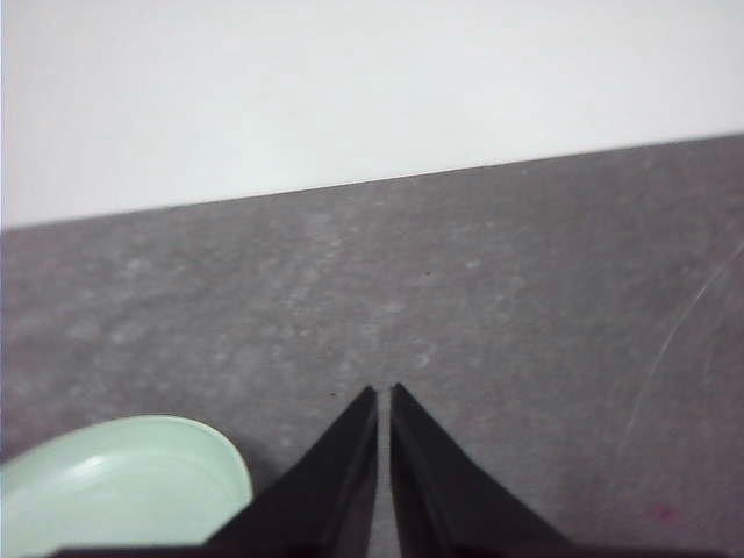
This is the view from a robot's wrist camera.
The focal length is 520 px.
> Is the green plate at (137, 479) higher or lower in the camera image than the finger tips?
lower
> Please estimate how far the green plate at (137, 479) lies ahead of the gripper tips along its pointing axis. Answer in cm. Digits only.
14.5
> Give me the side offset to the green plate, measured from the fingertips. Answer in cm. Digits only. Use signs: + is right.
-14.6
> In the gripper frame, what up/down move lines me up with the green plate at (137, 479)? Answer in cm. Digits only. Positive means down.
15.4
